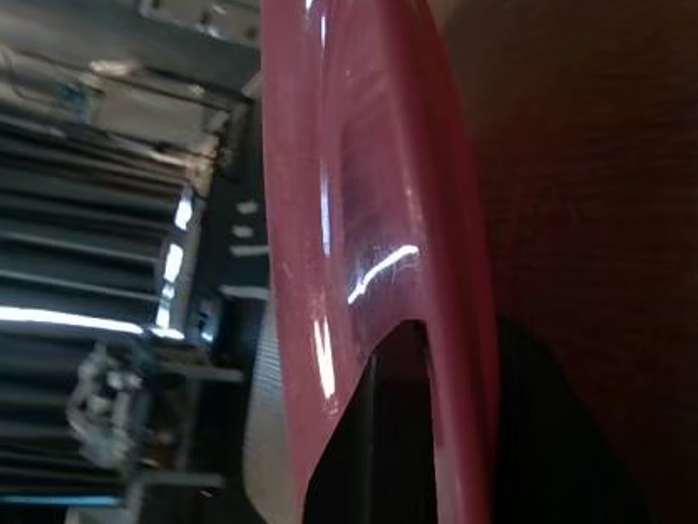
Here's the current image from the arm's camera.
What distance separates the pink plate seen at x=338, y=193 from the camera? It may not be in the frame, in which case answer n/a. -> approx. 188 millimeters
